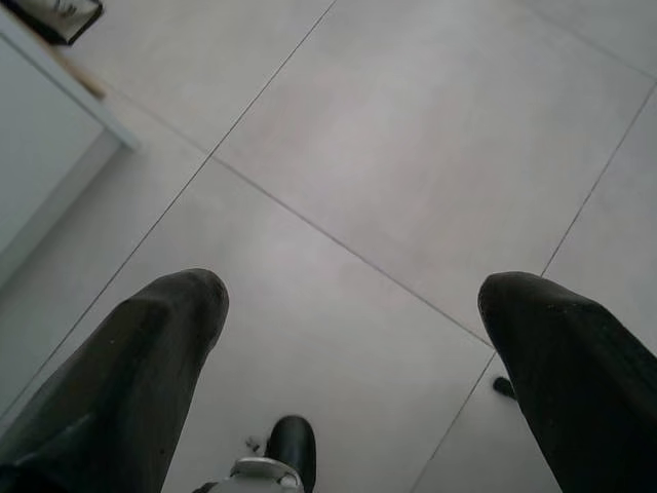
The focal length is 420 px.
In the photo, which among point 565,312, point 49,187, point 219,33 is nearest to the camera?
point 565,312

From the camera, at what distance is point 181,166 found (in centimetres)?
70.4

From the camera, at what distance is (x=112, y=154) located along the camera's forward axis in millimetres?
705

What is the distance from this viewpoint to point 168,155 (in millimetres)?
708

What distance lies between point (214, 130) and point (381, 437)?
0.565m

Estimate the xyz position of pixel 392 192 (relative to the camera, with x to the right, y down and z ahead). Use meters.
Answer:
(0.105, -0.080, 0.686)

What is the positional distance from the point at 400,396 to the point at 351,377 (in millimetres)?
80

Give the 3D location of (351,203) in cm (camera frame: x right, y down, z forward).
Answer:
(3.7, -6.1, 68.4)

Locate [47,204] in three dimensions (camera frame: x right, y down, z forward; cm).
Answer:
(-43.0, -5.5, 63.3)

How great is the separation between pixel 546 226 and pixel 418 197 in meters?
0.212

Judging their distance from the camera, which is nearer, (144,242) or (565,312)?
(565,312)

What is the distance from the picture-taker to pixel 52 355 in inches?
26.48

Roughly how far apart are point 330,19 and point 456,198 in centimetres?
40.4

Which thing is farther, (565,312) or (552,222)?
(552,222)

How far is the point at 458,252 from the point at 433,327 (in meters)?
0.126

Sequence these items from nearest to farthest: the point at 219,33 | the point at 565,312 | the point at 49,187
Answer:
the point at 565,312
the point at 49,187
the point at 219,33

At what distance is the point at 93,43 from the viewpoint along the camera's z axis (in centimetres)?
77.8

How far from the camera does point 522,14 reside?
0.830 m

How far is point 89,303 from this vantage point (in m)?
0.677

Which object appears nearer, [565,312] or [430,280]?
[565,312]

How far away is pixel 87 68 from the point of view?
0.767m

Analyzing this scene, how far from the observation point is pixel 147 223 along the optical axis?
69.0cm

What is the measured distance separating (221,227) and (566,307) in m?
0.651
